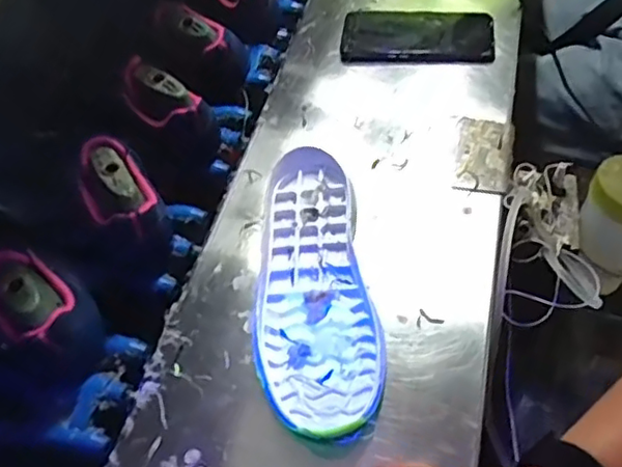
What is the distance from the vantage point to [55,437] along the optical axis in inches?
19.82

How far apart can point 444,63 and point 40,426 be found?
48.8cm

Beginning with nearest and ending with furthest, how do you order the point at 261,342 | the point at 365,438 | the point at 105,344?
the point at 365,438 → the point at 261,342 → the point at 105,344

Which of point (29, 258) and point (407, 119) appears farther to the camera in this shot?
point (407, 119)

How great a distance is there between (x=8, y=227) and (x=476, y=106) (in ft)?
1.533

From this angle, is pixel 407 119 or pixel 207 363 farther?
pixel 407 119

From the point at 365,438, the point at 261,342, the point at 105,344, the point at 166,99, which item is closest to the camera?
the point at 365,438

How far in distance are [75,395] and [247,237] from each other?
0.181 m

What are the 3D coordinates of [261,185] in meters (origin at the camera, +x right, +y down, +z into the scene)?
(-0.043, -0.043, 0.576)

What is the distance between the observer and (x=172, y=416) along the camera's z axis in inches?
18.15

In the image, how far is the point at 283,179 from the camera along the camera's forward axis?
563 mm

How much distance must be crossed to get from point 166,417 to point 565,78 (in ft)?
2.018

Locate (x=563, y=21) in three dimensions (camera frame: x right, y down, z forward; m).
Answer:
(0.375, -0.315, 0.918)

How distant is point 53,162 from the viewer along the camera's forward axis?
83.2cm

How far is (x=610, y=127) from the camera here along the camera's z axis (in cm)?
78.4

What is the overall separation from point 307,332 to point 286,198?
0.426ft

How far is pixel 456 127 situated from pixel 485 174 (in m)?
0.065

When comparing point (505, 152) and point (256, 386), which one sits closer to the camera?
point (256, 386)

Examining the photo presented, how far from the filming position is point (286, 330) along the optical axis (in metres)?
0.477

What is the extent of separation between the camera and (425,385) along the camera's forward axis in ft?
1.467

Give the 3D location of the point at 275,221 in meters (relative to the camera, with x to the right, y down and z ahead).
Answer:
(-0.029, -0.010, 0.535)

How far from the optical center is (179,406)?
465 millimetres

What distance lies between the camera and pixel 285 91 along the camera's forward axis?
647 millimetres
